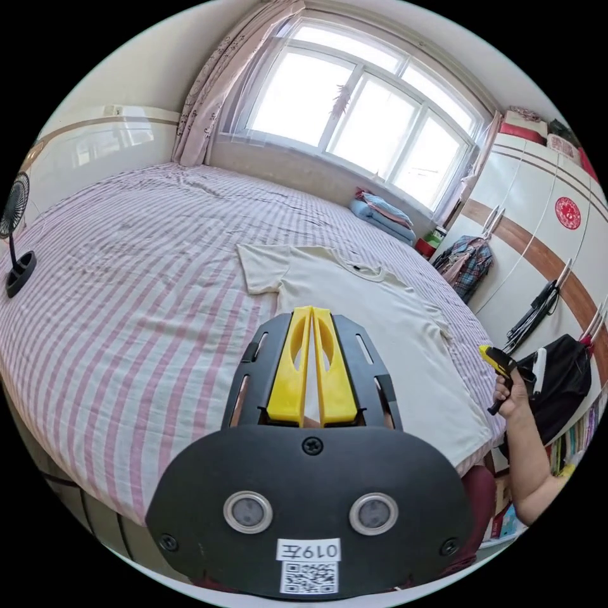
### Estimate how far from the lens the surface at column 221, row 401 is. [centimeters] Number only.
21.2

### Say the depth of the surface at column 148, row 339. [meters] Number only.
0.224

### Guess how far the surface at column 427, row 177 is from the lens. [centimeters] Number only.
192.6

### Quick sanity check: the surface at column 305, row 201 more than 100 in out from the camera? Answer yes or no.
no

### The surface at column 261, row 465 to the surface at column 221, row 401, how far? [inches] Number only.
8.5

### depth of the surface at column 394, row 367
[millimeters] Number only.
359

